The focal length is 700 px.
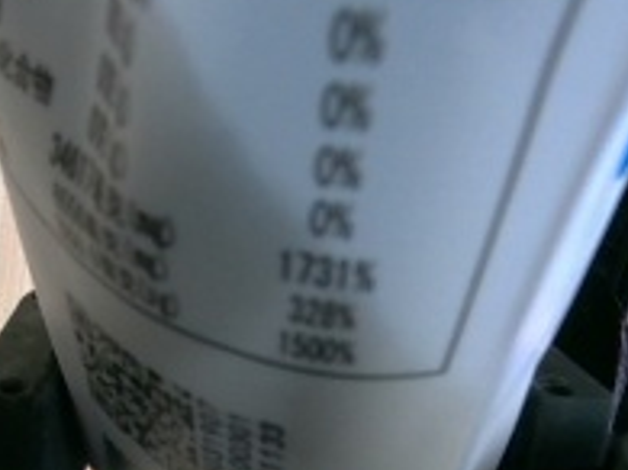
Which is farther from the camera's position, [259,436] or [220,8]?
[259,436]

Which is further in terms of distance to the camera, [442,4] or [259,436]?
[259,436]

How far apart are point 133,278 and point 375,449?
2.7cm

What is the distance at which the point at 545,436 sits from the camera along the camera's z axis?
8.1 centimetres

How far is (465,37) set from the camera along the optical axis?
0.143ft

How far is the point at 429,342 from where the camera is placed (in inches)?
2.21

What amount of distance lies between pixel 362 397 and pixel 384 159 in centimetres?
2.2

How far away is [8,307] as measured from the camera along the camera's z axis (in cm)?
21.1

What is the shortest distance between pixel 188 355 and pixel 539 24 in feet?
0.120

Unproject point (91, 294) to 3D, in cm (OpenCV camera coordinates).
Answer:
(-2.0, 0.5, 6.1)

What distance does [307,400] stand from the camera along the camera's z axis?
0.197ft

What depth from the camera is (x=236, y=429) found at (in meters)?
0.064

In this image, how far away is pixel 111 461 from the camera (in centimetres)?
7.7

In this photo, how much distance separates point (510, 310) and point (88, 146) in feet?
0.112

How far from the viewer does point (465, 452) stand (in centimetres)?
6.6

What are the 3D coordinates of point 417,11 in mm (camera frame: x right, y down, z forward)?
(6, -13, 43)

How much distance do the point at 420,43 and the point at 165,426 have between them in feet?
0.142

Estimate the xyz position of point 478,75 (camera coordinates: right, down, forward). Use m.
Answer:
(0.009, -0.009, 0.045)

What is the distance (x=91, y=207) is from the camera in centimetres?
5.5
